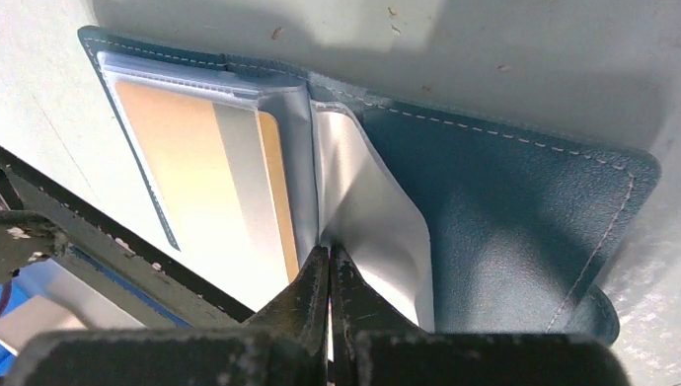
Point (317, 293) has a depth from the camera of four inches.
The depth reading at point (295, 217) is five inches.
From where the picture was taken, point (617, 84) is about three inches away.
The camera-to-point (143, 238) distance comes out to nine inches.
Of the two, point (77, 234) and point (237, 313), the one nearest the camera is point (237, 313).
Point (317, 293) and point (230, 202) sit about two inches from each other.
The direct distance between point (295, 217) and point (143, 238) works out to six inches.
